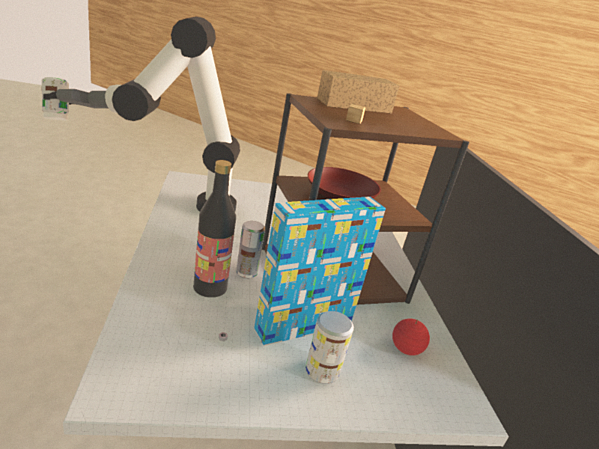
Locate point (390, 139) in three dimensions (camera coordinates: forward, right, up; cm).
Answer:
(85.1, 17.4, 16.3)

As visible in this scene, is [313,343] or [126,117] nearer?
[313,343]

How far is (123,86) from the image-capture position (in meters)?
1.07

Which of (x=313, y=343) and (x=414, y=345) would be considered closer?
(x=313, y=343)

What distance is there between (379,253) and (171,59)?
2.486 ft

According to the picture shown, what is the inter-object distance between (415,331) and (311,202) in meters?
0.34

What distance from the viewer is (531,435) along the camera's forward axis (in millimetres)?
988

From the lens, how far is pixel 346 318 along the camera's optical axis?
80.2 centimetres

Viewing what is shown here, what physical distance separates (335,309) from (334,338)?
16.4 centimetres

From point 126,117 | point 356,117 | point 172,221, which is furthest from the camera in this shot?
point 172,221

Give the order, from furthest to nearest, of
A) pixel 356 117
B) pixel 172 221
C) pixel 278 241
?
pixel 172 221 > pixel 356 117 > pixel 278 241

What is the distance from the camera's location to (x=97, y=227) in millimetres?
2611

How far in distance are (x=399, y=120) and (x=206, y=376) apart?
64.7 centimetres

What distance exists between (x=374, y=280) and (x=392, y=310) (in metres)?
0.10

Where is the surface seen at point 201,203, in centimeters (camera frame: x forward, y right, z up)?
(129.0, -28.3, 6.0)

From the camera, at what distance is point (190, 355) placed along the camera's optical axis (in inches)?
32.32

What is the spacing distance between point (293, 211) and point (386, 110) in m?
0.40

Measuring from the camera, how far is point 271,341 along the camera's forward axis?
0.88 metres

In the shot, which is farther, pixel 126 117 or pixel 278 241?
pixel 126 117

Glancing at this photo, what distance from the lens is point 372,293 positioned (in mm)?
1073

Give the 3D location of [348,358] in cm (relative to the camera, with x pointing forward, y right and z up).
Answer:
(88.8, 9.8, -26.7)

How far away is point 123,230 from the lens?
2.63 metres

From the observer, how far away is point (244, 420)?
0.72 meters
